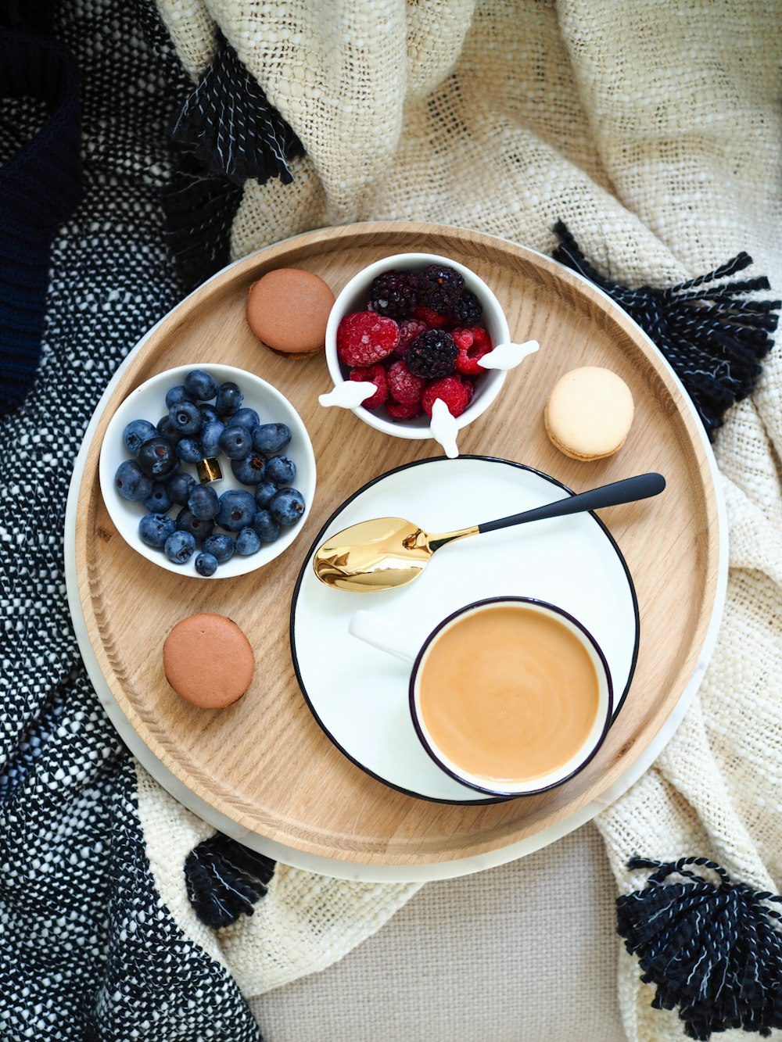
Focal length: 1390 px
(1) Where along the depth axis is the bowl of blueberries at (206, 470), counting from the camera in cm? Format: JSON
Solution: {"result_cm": 65.7}
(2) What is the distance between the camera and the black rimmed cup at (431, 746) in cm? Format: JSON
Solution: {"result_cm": 62.1}
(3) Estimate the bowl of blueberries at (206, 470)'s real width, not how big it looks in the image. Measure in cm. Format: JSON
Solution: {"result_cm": 10.2}
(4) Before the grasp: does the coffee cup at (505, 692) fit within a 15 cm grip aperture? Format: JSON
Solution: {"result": true}
